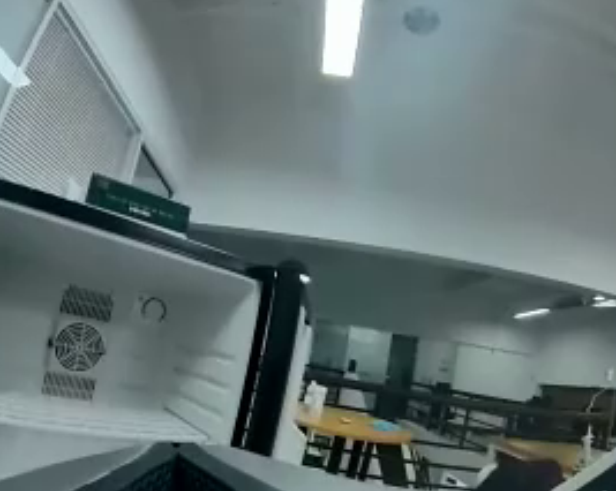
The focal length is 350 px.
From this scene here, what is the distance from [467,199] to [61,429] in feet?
10.809

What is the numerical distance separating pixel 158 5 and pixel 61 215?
2533 millimetres

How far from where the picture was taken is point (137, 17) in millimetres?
1841

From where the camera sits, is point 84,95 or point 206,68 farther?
point 206,68

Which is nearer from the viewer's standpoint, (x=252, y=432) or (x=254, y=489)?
(x=254, y=489)

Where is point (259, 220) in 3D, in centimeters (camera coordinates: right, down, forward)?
(-39.8, -21.7, 297.7)

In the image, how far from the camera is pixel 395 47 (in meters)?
2.442

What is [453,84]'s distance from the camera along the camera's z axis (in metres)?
2.678

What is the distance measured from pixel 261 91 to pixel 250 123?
0.337 meters

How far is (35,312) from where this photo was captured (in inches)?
16.45

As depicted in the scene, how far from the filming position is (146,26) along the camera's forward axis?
1.972 metres

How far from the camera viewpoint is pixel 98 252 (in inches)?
15.46

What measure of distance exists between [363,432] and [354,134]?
7.705 ft

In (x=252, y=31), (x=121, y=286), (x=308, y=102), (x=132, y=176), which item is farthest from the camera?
(x=308, y=102)

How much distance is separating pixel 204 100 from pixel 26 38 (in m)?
2.100

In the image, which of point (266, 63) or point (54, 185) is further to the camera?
point (266, 63)

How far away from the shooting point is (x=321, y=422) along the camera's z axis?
1.911 m

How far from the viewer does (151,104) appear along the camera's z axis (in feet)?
7.261

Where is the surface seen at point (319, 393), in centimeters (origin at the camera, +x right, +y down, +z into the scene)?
(10.3, 87.0, 205.1)

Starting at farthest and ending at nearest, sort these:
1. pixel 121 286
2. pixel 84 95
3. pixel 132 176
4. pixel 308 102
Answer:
pixel 308 102
pixel 132 176
pixel 84 95
pixel 121 286

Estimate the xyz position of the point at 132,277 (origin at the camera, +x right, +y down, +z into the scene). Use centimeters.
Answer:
(-27.5, 5.1, 50.6)

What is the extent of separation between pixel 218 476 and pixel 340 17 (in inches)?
86.61

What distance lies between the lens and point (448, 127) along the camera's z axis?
9.997ft
